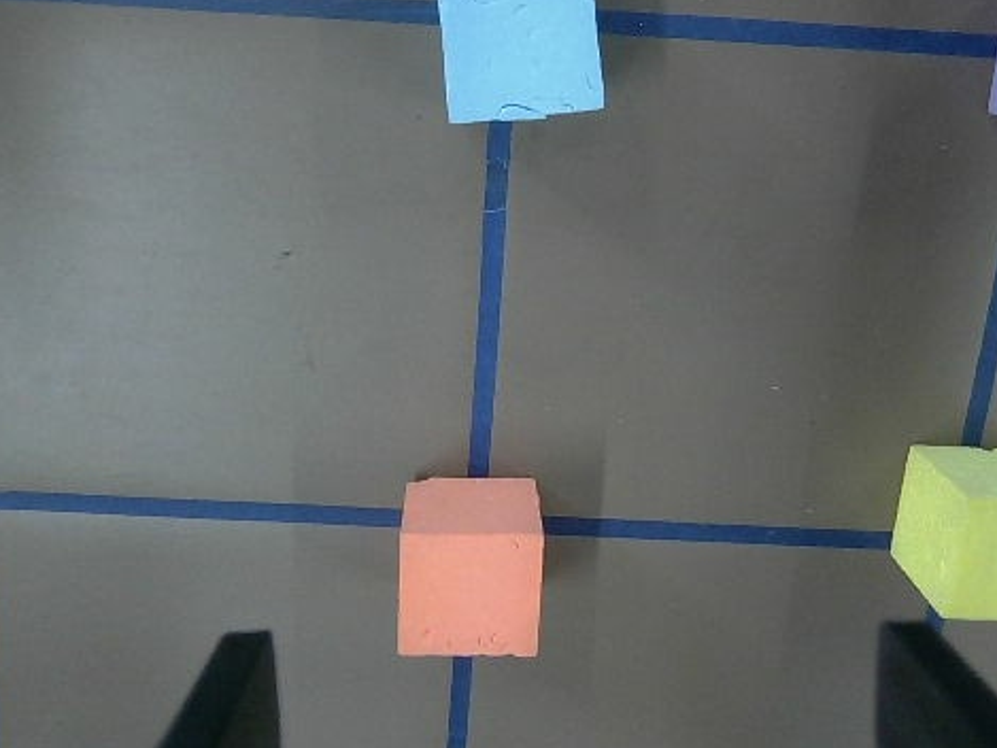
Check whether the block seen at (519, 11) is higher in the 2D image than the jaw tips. Yes.
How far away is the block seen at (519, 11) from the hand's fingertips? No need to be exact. 0.26m.
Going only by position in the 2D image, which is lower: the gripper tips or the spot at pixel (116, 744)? The spot at pixel (116, 744).
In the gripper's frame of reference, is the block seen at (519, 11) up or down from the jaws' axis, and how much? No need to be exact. Up by 0.14m.
